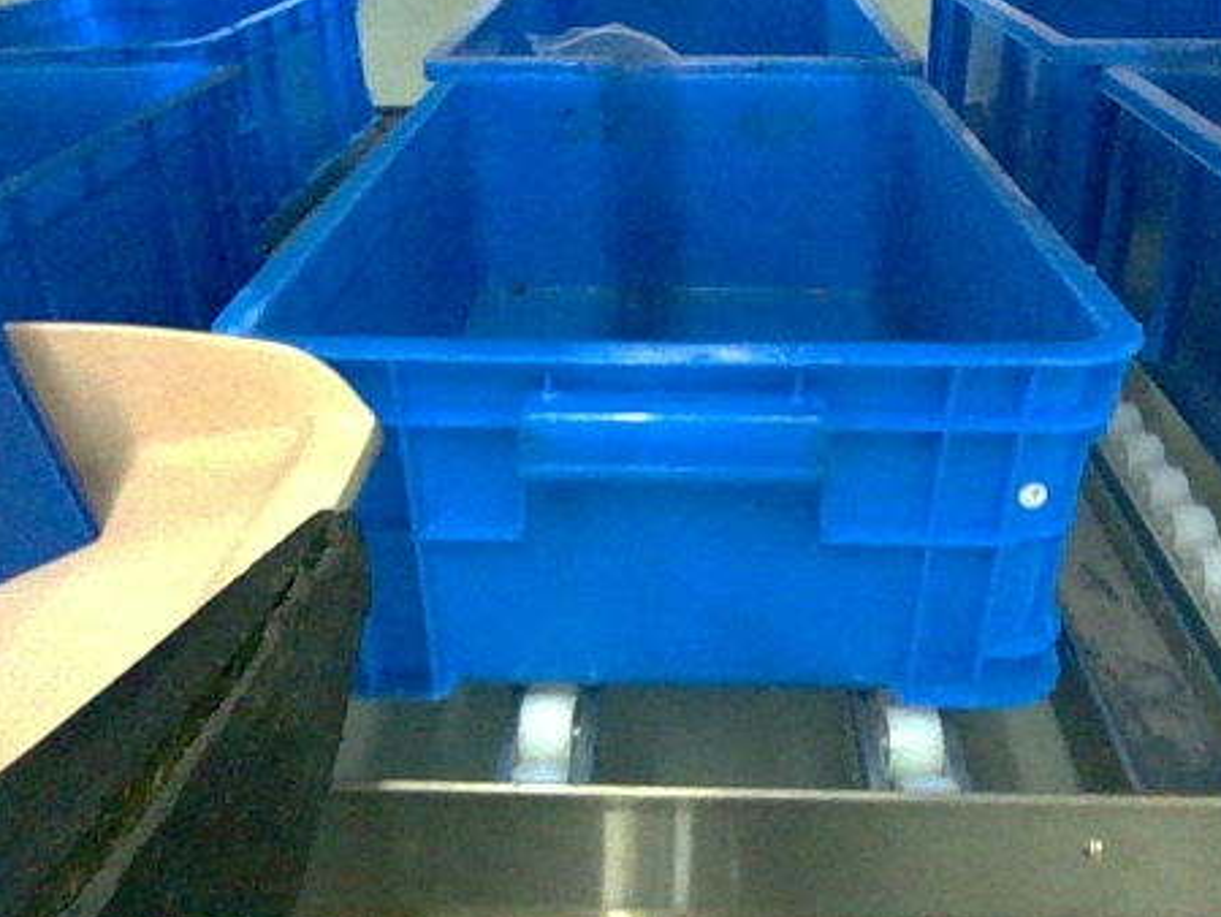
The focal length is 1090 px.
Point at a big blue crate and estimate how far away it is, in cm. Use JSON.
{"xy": [698, 389], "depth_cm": 36.6}
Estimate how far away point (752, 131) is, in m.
0.760
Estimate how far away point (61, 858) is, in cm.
6.2
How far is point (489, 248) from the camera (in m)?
0.804
